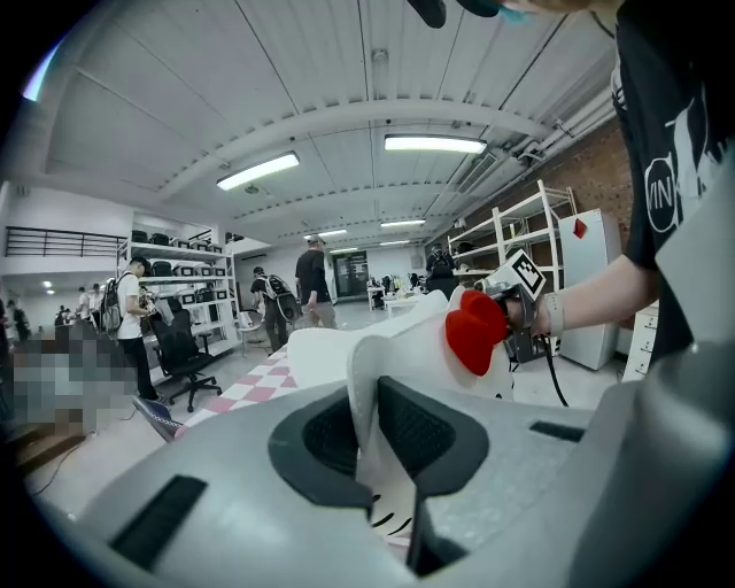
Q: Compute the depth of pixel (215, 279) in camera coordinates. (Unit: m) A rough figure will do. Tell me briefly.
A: Relative to the camera, pixel (215, 279) sits at a depth of 2.7 m.
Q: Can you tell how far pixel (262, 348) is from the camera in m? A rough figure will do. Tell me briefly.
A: Pixel (262, 348) is at a depth of 3.0 m.
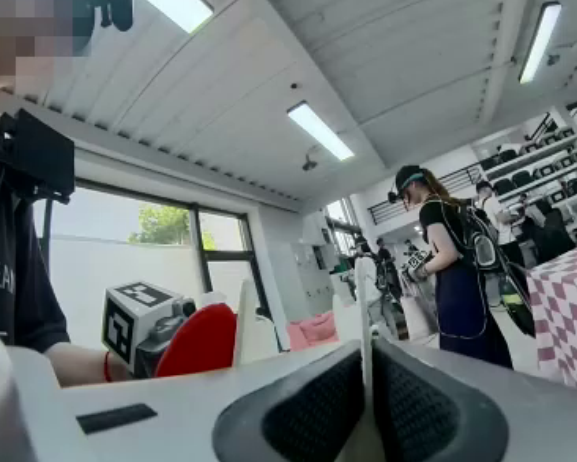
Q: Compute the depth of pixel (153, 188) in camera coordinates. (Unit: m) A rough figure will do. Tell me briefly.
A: Relative to the camera, pixel (153, 188) sits at a depth of 2.7 m.
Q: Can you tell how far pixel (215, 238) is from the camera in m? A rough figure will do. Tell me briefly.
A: Pixel (215, 238) is at a depth of 3.4 m.
